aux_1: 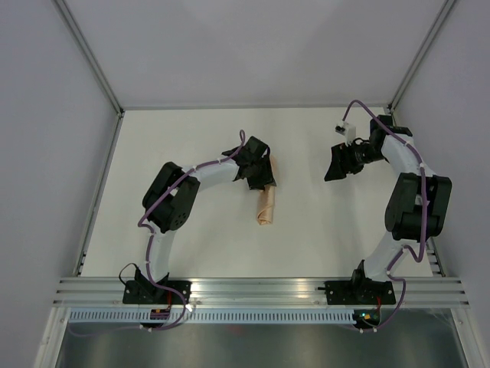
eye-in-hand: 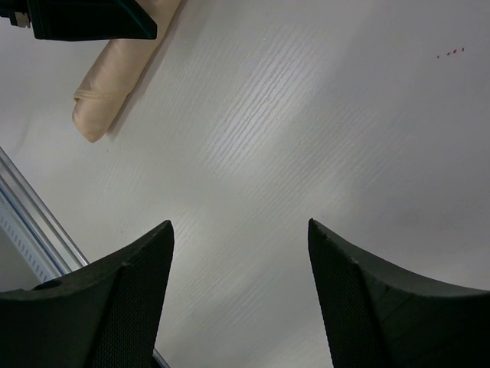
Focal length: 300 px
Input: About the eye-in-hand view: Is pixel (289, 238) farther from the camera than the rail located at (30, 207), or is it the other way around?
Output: The rail located at (30, 207) is the farther one.
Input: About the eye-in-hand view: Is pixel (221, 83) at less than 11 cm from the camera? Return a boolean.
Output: False
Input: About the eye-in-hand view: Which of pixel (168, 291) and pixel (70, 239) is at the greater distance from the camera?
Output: Pixel (70, 239) is farther.
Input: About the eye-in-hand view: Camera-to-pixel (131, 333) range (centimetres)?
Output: Looks like 9.5 cm.
